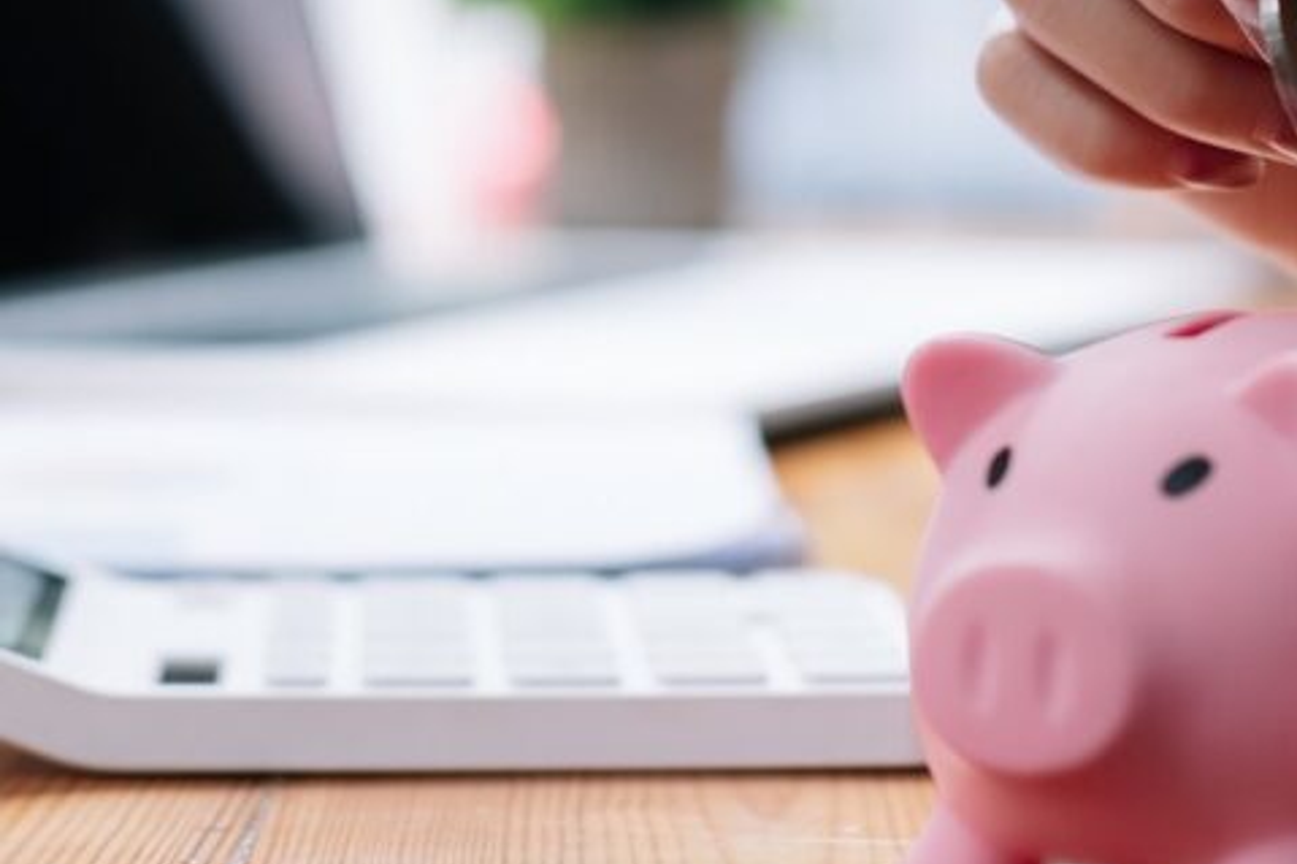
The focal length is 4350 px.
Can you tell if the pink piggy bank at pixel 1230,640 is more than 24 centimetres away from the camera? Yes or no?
yes
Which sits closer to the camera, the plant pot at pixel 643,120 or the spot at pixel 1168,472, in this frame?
the spot at pixel 1168,472
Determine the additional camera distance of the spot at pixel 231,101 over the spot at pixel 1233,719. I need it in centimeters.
65.5 centimetres
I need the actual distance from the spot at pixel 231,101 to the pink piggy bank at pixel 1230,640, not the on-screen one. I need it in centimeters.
68.9 centimetres
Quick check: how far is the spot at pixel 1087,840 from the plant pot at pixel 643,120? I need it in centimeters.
83.9 centimetres
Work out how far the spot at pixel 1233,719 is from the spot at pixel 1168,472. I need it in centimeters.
2.9 centimetres
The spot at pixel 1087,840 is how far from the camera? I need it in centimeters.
50.2 centimetres
